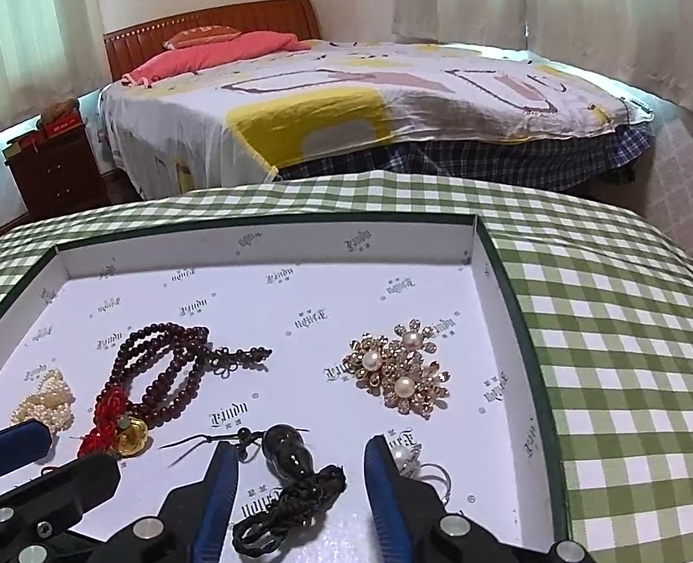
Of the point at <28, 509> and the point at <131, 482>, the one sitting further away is the point at <131, 482>.
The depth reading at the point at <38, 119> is 1.614 m.
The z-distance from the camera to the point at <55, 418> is 0.159 m.
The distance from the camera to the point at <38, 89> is 1.533 m.
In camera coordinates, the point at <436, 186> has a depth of 0.409 m.
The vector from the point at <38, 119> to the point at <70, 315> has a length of 2.248 m.
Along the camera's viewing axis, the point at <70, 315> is 0.243 m out.
